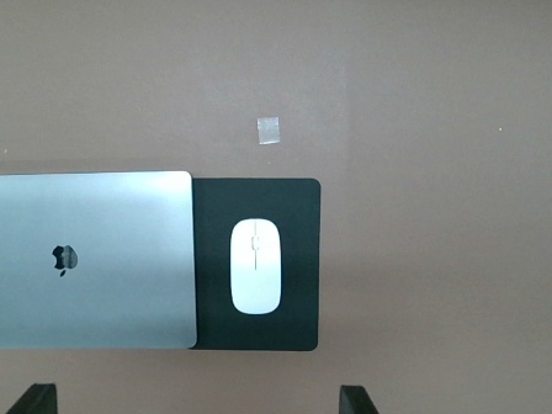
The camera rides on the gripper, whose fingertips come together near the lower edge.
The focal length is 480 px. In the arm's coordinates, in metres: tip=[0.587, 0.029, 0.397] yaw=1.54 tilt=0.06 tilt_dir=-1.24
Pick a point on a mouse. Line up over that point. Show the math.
Mouse: at (254, 235)
Going straight down, the gripper lands at: (240, 231)
Error right in the picture ≈ 0.016 m
Error up in the picture ≈ -0.006 m
Picture right, in the arm's axes = (cos(yaw), sin(yaw)) = (cos(1.54), sin(1.54)) = (0.031, 1.000)
Picture up, in the arm's axes = (-sin(yaw), cos(yaw)) = (-1.000, 0.031)
Move = error right × picture right + error up × picture up = 0.016 × (0.031, 1.000) + (-0.006) × (-1.000, 0.031) = (0.006, 0.016) m
New position = tip + move = (0.587, 0.029) + (0.006, 0.016) = (0.593, 0.045) m
Length of the move = √(0.006² + 0.016²) = 0.017 m
Lined up already (within 0.02 m)? 0.017 < 0.02, so yes
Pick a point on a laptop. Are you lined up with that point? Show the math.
Laptop: at (65, 260)
Going straight down, the gripper lands at: (240, 231)
Error right in the picture ≈ -0.206 m
Error up in the picture ≈ -0.030 m
Picture right, in the arm's axes = (cos(yaw), sin(yaw)) = (cos(1.54), sin(1.54)) = (0.031, 1.000)
Picture up, in the arm's axes = (-sin(yaw), cos(yaw)) = (-1.000, 0.031)
Move = error right × picture right + error up × picture up = -0.206 × (0.031, 1.000) + (-0.030) × (-1.000, 0.031) = (0.024, -0.207) m
New position = tip + move = (0.587, 0.029) + (0.024, -0.207) = (0.611, -0.178) m
Length of the move = √(0.024² + (-0.207)²) = 0.208 m
Lined up (within 0.02 m)? 0.208 ≥ 0.02, so no
